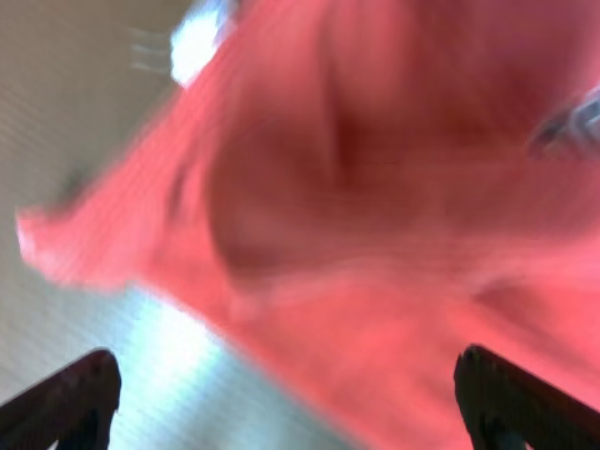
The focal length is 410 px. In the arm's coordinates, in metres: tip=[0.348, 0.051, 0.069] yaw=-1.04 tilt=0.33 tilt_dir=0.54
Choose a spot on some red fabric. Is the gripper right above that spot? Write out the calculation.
Red fabric: at (328, 199)
Going straight down, the gripper lands at: (285, 282)
Error right in the picture ~ 0.017 m
Error up in the picture ~ 0.035 m
Picture right, in the arm's axes = (cos(yaw), sin(yaw)) = (cos(-1.04), sin(-1.04)) = (0.506, -0.862)
Picture up, in the arm's axes = (-sin(yaw), cos(yaw)) = (0.862, 0.506)
Move = error right * picture right + error up * picture up = 0.017 * (0.506, -0.862) + 0.035 * (0.862, 0.506) = (0.039, 0.003) m
Goal = tip + move = (0.348, 0.051) + (0.039, 0.003) = (0.387, 0.054) m
Length of the move = sqrt(0.039**2 + 0.003**2) = 0.039 m
Lined up (within 0.02 m)? 0.039 >= 0.02, so no
